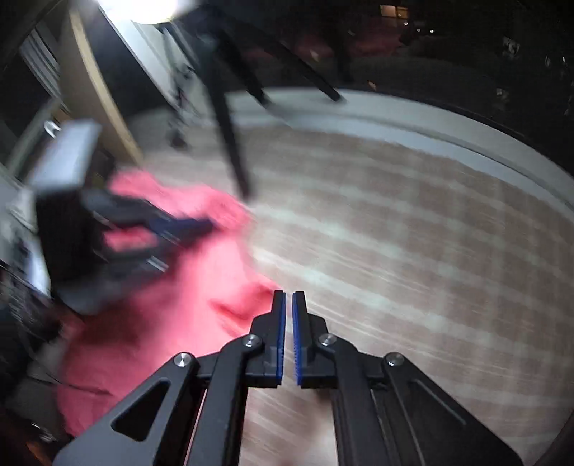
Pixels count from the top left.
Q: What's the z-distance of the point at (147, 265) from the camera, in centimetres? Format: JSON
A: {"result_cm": 14.3}
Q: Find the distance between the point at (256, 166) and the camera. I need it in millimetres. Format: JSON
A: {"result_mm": 244}
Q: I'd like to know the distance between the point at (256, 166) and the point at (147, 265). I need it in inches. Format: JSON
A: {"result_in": 6.3}
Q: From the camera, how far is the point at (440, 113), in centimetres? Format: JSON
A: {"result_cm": 19.6}
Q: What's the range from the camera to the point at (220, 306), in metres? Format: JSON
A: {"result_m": 0.166}
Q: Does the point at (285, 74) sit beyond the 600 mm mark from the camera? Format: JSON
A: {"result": false}
